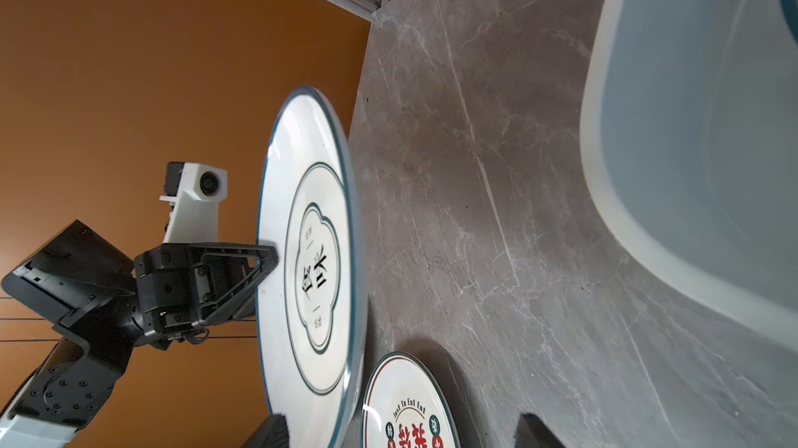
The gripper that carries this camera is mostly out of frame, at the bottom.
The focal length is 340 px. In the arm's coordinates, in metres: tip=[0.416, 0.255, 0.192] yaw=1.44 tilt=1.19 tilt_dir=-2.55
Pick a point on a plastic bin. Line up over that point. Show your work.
Plastic bin: pixel (737, 169)
Spot straight below the gripper: (671, 391)
Gap right in the image ≈ 0.054 m
Gap up in the image ≈ 0.097 m
Image right, in the arm's axes = (cos(yaw), sin(yaw)) = (cos(1.44), sin(1.44)) = (0.130, 0.991)
Image up, in the arm's axes = (-sin(yaw), cos(yaw)) = (-0.991, 0.130)
Move = gap right × image right + gap up × image up = 0.054 × (0.130, 0.991) + 0.097 × (-0.991, 0.130) = (-0.089, 0.066) m
Goal = tip + move = (0.416, 0.255) + (-0.089, 0.066) = (0.327, 0.321) m
Length of the move = √((-0.089)² + 0.066²) = 0.111 m
Lined up before moving (within 0.02 m)? 0.111 ≥ 0.02, so no
